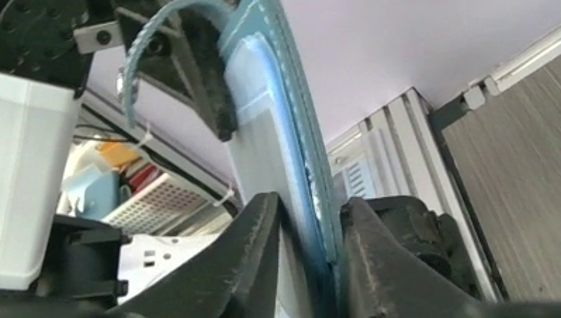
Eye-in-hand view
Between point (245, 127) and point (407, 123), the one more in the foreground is point (245, 127).
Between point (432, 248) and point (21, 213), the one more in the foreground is point (21, 213).
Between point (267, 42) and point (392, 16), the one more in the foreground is point (267, 42).
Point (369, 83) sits 77 cm from the camera.
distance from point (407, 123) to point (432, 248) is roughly 30 cm
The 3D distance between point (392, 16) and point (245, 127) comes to 58 cm.
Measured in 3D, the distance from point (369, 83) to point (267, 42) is 65 cm.
